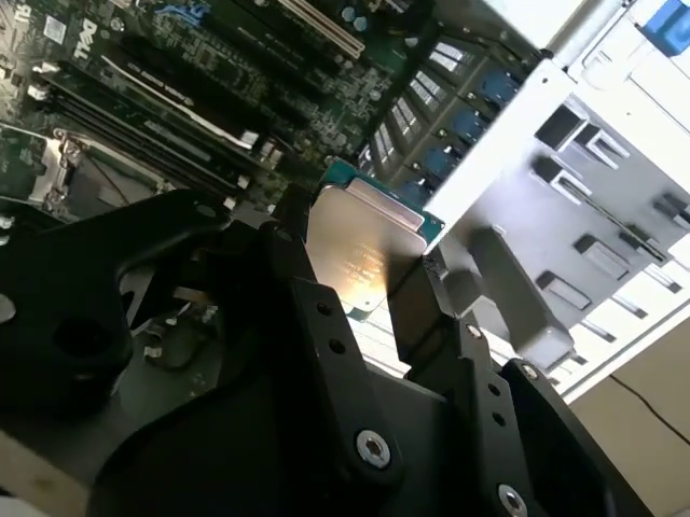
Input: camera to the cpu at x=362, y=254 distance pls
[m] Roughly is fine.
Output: 0.15 metres.
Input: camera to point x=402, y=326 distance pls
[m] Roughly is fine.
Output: 0.14 metres.
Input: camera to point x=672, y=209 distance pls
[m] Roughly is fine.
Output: 0.35 metres.
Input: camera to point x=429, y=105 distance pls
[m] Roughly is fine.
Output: 0.23 metres.
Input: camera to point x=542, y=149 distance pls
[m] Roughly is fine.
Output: 0.34 metres.
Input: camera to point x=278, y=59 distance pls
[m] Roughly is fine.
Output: 0.29 metres.
